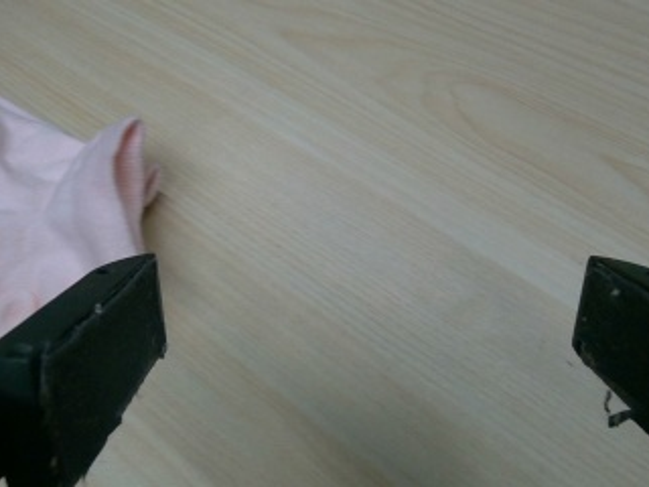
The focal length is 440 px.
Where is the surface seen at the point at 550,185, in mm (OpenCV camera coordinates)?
(90, -23, 173)

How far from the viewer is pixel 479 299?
0.153 meters

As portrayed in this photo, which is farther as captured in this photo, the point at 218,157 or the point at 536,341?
the point at 218,157

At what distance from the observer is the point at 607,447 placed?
0.130 metres

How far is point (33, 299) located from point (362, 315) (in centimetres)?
11.5

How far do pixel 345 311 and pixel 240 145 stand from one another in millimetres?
86

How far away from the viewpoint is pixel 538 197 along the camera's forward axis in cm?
17.1

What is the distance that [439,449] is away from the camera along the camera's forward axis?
0.132 metres

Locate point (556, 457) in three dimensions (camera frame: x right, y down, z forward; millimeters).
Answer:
(69, 64, 130)

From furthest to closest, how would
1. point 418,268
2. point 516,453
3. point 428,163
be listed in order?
point 428,163
point 418,268
point 516,453

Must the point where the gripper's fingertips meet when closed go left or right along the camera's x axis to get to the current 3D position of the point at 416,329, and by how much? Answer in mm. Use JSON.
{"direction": "right", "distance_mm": 21}

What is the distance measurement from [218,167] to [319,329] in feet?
0.266

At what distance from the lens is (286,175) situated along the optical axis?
7.08 inches

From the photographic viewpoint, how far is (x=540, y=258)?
159 mm

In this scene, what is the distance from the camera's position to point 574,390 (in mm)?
138

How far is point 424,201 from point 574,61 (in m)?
0.110

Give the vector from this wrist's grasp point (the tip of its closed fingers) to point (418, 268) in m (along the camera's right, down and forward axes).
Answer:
(0.024, 0.003, 0.047)

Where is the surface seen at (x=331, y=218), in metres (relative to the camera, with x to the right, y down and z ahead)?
(0.003, -0.010, 0.170)

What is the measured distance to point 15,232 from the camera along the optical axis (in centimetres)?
15.9

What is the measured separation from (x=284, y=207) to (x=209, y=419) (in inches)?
3.14

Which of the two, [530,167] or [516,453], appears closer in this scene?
[516,453]

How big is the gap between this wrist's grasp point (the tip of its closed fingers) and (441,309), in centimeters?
5.2

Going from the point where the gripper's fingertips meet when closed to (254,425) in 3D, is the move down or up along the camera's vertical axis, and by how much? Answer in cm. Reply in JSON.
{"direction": "down", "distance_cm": 5.0}

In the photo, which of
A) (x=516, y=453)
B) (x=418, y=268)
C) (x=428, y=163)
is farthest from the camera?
(x=428, y=163)

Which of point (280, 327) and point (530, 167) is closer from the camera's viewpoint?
point (280, 327)

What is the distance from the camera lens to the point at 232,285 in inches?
6.24

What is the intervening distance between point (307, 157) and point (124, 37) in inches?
4.85
